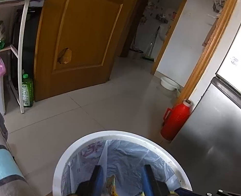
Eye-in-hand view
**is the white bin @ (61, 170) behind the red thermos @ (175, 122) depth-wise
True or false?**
False

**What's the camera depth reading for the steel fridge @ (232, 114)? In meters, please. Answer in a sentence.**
The estimated depth of the steel fridge @ (232, 114) from the camera is 0.417 m.

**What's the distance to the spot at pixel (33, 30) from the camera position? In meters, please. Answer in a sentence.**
From where the picture was taken, the spot at pixel (33, 30) is about 0.783 m away.

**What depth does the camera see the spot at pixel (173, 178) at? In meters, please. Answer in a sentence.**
The spot at pixel (173, 178) lies at roughly 0.257 m from the camera.

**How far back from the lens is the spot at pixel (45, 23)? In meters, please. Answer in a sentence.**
In this image, the depth of the spot at pixel (45, 23) is roughly 0.749 m.

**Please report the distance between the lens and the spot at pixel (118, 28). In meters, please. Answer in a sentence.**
Looking through the camera, the spot at pixel (118, 28) is about 1.258 m away.

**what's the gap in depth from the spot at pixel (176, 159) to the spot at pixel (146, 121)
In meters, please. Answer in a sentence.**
The depth gap between the spot at pixel (176, 159) and the farther spot at pixel (146, 121) is 0.640 m.

